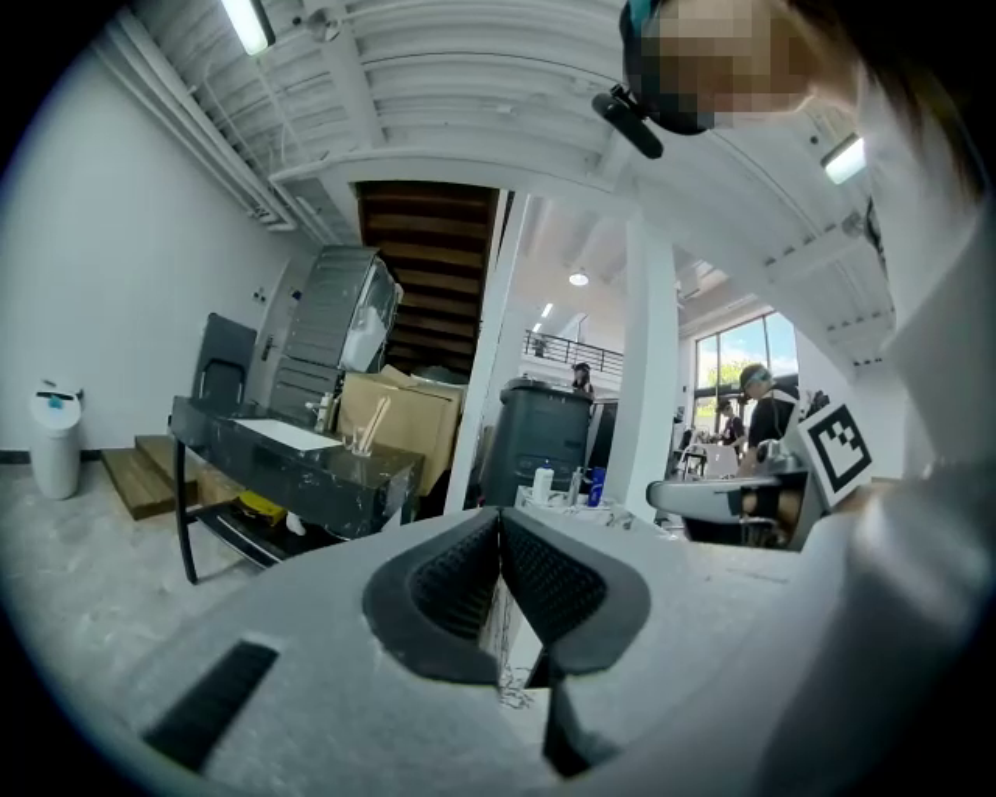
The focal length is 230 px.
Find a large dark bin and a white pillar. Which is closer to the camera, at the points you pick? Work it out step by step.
Large dark bin: pixel (545, 436), depth ≈ 131.0 cm
White pillar: pixel (651, 358), depth ≈ 108.1 cm
Compare the depths: 108.1 < 131.0
Closer to the camera: white pillar
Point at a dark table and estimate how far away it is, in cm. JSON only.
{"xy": [296, 458], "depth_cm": 48.9}
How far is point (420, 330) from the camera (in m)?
2.831
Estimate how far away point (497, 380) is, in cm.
232.3
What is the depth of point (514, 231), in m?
1.356
